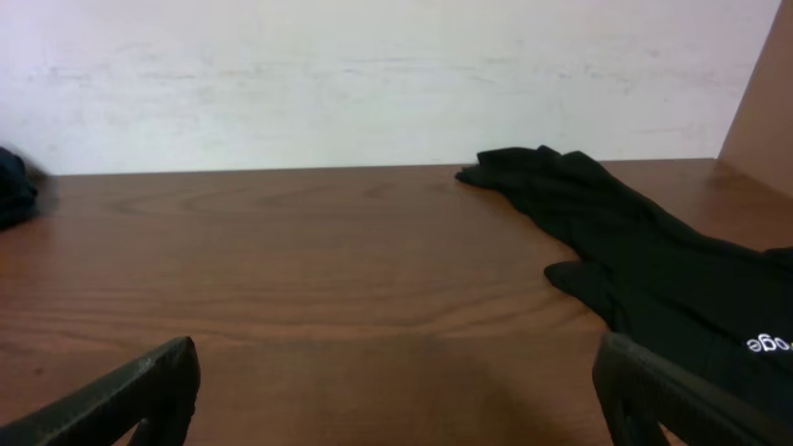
<question>Is the gripper to the left of the small white logo in the image? Reply YES or NO.</question>
<answer>YES</answer>
<question>Is the small white logo still farther away than 30 cm along the line the tool tip is pointing? Reply YES or NO.</question>
<answer>NO</answer>
